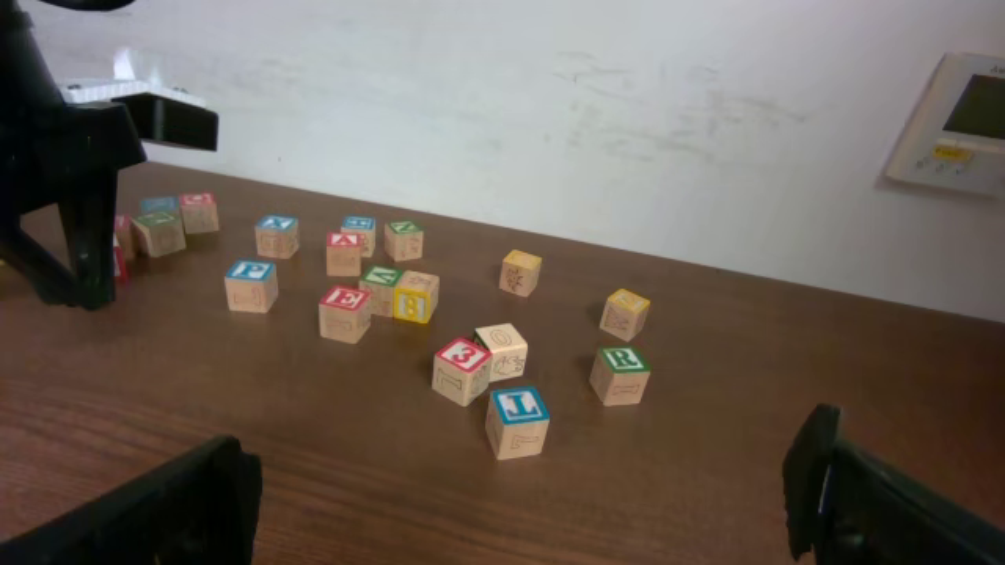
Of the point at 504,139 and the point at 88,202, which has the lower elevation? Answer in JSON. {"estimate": "point at 504,139"}
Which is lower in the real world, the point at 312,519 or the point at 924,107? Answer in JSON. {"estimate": "point at 312,519"}
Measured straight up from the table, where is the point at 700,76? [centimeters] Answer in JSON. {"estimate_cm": 21}
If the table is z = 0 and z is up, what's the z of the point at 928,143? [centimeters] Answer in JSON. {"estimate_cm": 18}
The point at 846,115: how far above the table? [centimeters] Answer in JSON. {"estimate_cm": 20}
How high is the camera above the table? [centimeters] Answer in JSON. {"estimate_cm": 25}
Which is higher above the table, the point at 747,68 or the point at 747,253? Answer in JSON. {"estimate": "point at 747,68"}
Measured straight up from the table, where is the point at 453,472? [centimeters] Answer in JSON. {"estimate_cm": 0}
